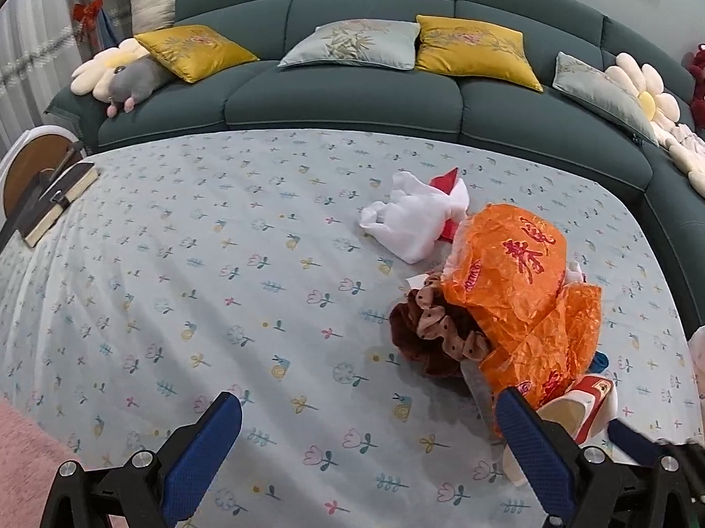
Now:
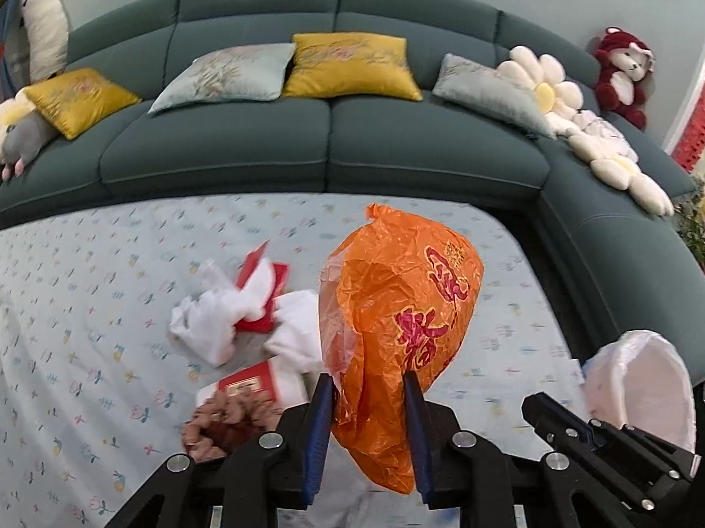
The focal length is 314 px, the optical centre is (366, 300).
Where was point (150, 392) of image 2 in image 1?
[333, 279]
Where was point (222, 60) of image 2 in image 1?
[352, 28]
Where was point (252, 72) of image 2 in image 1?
[384, 43]
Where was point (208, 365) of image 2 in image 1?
[402, 261]
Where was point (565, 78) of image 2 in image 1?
[664, 89]
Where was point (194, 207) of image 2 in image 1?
[363, 139]
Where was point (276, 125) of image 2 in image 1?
[414, 93]
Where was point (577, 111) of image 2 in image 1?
[674, 123]
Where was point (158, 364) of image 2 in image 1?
[343, 255]
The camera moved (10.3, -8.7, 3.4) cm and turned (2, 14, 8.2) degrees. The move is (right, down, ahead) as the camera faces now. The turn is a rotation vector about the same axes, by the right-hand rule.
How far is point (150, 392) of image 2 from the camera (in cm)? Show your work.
Same point in image 1: (333, 279)
Lens distortion: too large to triangulate
Depth ~ 23.5 cm
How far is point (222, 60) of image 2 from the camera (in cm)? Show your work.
Same point in image 1: (352, 28)
Lens distortion: too large to triangulate
Depth ~ 68.7 cm
